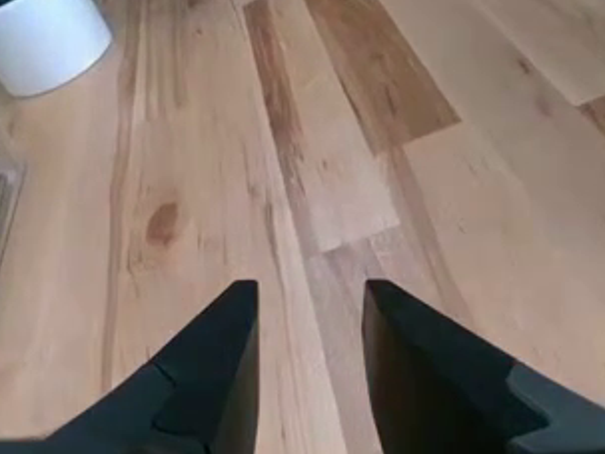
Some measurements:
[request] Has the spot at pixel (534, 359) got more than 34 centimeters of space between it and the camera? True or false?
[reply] False.
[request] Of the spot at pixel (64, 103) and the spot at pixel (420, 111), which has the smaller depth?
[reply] The spot at pixel (420, 111).
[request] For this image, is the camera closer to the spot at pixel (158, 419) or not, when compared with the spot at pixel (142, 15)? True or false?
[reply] True.
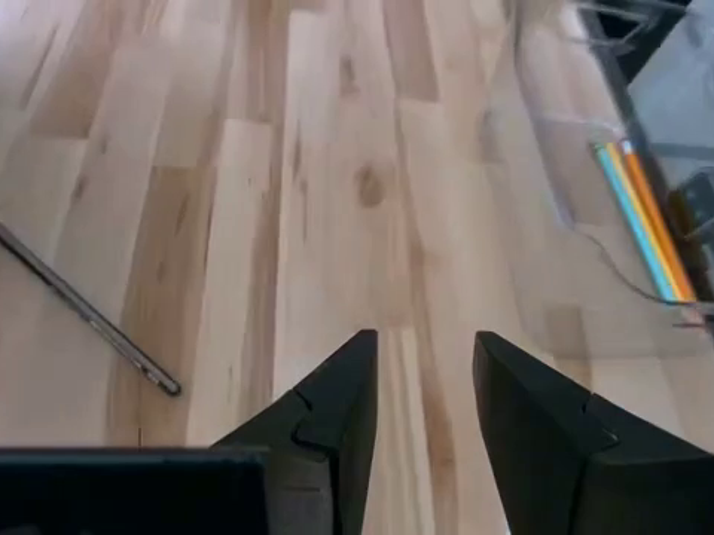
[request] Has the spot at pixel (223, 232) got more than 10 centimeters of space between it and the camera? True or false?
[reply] True.
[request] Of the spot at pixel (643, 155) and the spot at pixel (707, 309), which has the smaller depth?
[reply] The spot at pixel (707, 309).
